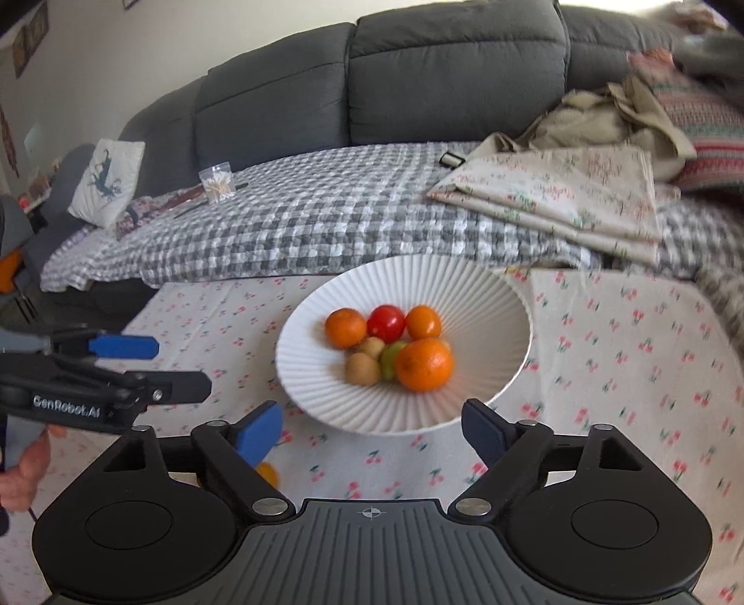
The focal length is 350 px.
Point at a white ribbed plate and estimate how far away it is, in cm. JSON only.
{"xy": [487, 324], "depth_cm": 28.4}
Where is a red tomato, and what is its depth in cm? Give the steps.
Pixel: (386, 322)
Edges: (370, 315), (403, 331)
Apparent size = sqrt((403 - 370)^2 + (331 - 315)^2) = 37 px
Actual size: about 3.2 cm
Depth = focal length * actual size / apparent size = 350 * 3.2 / 37 = 30.3 cm
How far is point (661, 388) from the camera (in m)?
0.203
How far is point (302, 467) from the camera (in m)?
0.241
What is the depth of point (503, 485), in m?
0.062
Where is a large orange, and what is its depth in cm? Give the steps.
Pixel: (424, 364)
Edges: (395, 372), (453, 358)
Apparent size = sqrt((453 - 395)^2 + (372 - 358)^2) = 60 px
Actual size: about 4.3 cm
Depth = focal length * actual size / apparent size = 350 * 4.3 / 60 = 25.1 cm
